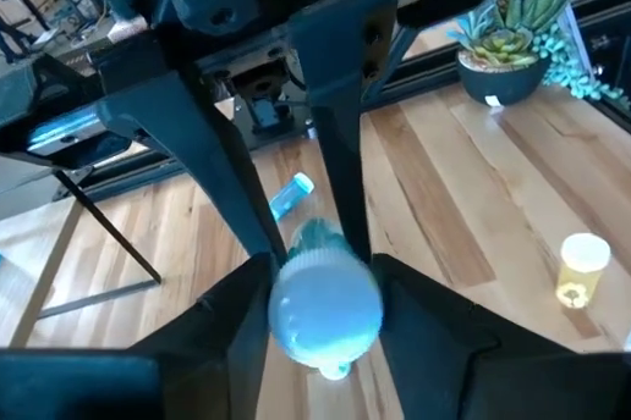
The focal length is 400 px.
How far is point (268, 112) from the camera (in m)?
0.552
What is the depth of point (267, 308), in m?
0.088
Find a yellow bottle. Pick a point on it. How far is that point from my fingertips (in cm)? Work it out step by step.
Where the fingertips would meet: pixel (329, 272), depth ≈ 11.0 cm
Yellow bottle: pixel (585, 248), depth ≈ 26.3 cm
Ahead = object depth − fingertip depth = 26.3 − 11.0 = 15.3 cm
Right of the fingertips ≈ 18.7 cm
Down from the fingertips ≈ 1.1 cm
Straight-line distance = √(ahead² + right² + down²) = √(15.3² + 18.7² + 1.1²) = 24.2 cm
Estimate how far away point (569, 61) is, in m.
0.428
